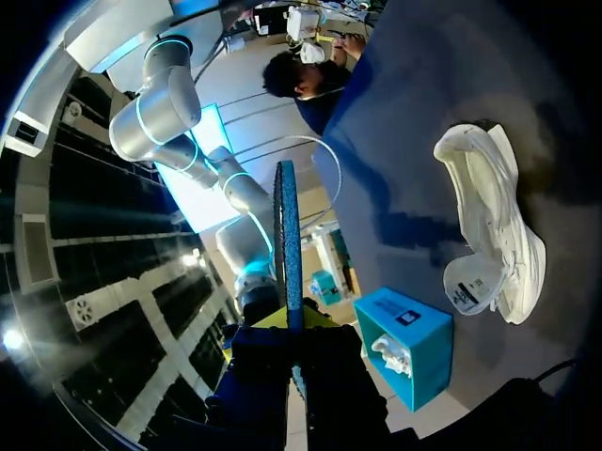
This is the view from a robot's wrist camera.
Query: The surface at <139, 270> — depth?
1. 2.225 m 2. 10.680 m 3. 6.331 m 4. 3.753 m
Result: 4
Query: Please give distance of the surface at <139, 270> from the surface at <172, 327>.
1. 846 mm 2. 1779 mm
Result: 2
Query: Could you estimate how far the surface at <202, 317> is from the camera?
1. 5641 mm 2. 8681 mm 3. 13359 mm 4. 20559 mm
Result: 1
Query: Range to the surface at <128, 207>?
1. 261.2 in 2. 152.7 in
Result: 2
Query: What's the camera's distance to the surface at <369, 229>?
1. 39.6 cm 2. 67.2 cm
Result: 2
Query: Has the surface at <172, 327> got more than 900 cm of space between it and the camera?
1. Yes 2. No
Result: 2
